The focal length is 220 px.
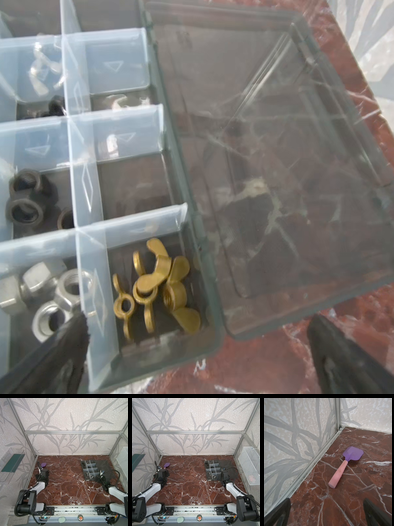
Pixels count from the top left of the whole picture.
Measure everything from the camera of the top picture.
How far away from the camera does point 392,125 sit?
29.7 centimetres

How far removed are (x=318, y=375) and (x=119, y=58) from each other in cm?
23.9

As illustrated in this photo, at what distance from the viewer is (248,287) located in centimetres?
17.8

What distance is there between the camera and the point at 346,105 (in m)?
0.259

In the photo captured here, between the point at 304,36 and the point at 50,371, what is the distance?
0.381 m

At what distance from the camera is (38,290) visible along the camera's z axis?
14.0 cm

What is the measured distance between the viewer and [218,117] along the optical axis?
23.3cm

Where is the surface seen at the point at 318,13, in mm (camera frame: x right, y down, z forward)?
(175, -245, 322)

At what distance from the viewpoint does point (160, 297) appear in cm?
16.4

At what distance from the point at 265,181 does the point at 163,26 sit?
0.216m

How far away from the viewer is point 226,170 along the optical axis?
213mm

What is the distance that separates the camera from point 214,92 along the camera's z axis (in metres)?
0.244

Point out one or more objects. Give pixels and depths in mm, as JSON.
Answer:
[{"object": "brass wing nuts", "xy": [149, 284], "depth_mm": 149}, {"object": "silver nuts", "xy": [42, 276], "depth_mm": 139}]

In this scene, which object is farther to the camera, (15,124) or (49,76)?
(49,76)

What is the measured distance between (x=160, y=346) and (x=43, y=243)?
0.100 metres

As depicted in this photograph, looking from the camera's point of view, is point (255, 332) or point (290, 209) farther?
point (290, 209)

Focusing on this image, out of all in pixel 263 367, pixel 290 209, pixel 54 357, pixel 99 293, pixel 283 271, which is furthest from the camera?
pixel 290 209

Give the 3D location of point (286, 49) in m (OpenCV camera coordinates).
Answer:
(0.112, -0.172, 0.280)
